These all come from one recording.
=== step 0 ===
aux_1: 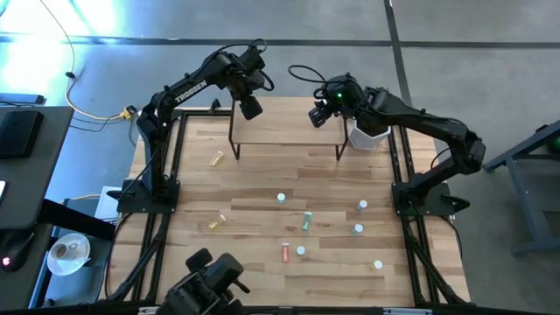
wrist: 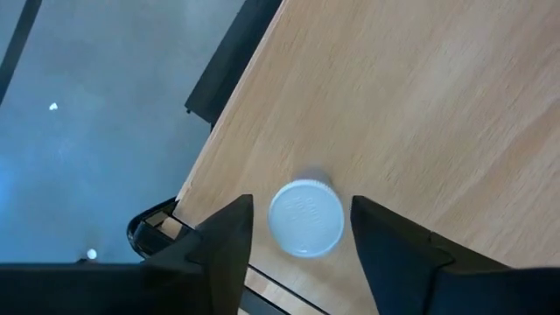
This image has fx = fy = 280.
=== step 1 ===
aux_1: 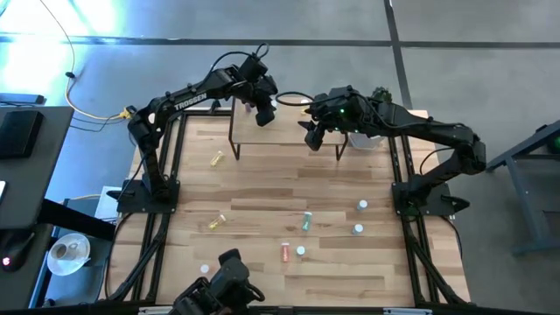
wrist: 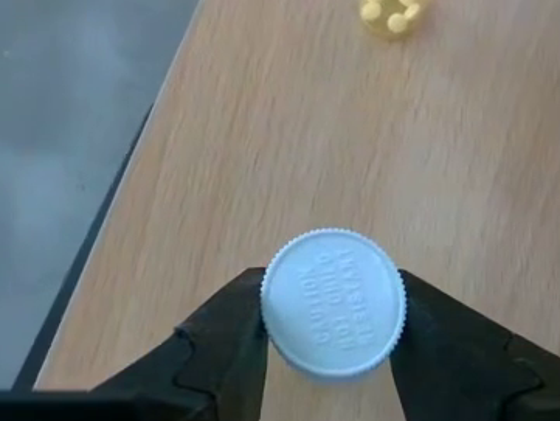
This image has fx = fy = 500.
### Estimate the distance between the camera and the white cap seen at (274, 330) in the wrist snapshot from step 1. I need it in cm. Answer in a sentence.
From the look of it, the white cap seen at (274, 330) in the wrist snapshot from step 1 is 8.5 cm from the camera.

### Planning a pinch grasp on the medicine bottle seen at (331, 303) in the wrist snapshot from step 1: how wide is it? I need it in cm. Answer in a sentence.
The true width of the medicine bottle seen at (331, 303) in the wrist snapshot from step 1 is 2.5 cm.

